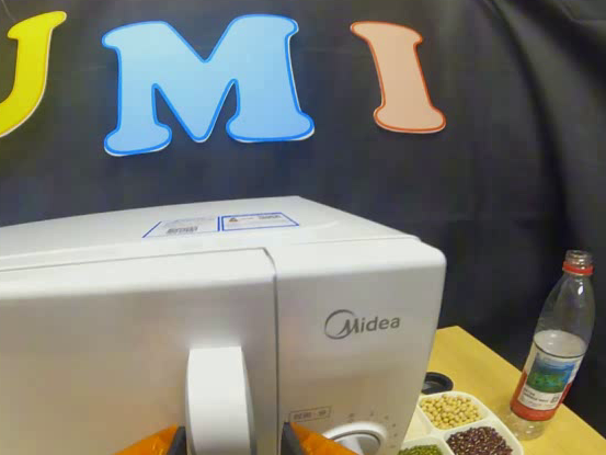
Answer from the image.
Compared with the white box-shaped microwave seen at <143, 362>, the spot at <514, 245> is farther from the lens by 55 centimetres.
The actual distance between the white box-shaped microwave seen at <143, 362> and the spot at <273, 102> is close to 55 centimetres.
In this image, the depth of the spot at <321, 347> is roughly 12 centimetres.
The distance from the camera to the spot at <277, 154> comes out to 59 centimetres.
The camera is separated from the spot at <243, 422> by 9 centimetres.
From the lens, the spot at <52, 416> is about 10 centimetres away.
